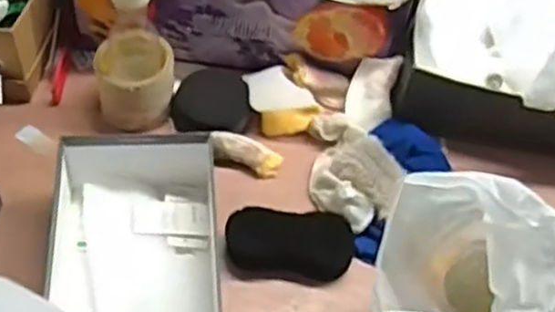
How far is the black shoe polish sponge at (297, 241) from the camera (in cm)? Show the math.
Edges: (225, 241), (354, 251)
Physical span ~ 13.2 cm
Apparent span = sqrt((354 - 225)**2 + (251 - 241)**2) = 129 px
Focal length ~ 720 px
Depth = focal length * physical span / apparent span = 720 * 13.2 / 129 = 73.7 cm
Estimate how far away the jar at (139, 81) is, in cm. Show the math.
Edges: (134, 29), (134, 132)
Physical span ~ 11.8 cm
Apparent span = 132 - 29 = 103 px
Depth = focal length * physical span / apparent span = 720 * 11.8 / 103 = 82.5 cm
